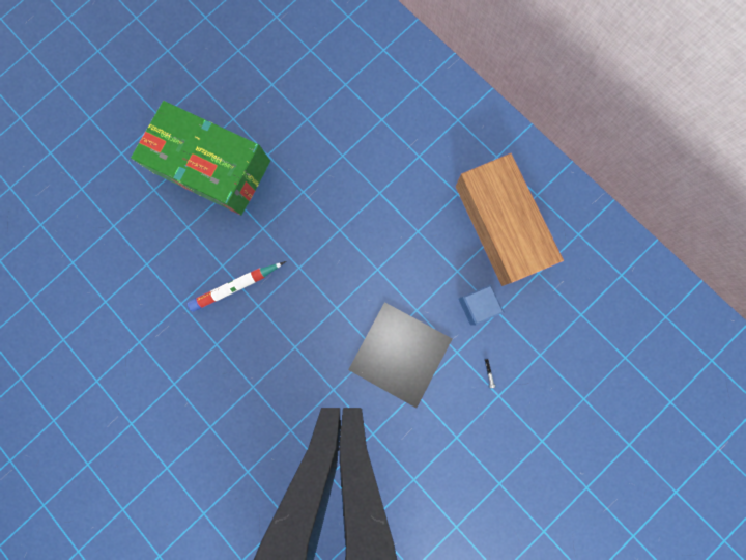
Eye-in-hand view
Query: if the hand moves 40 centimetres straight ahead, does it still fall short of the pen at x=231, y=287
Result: No
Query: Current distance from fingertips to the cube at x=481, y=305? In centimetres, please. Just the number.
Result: 21.1
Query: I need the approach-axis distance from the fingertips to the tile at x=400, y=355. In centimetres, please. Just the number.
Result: 17.4
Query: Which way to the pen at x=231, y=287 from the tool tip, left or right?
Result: left
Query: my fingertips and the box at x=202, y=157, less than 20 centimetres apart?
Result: No
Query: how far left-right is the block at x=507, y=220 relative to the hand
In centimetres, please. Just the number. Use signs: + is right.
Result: 11.9
